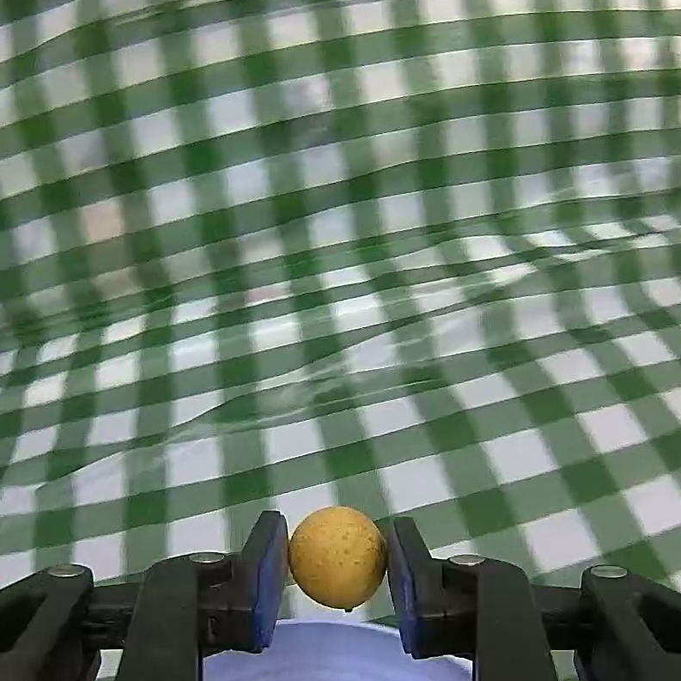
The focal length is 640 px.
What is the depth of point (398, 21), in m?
0.464
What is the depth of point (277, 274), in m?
0.541
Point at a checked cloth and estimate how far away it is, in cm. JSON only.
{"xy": [480, 174], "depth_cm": 52.9}
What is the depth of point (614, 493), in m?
0.327
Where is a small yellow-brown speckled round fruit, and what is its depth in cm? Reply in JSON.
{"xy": [337, 557], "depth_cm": 13.0}
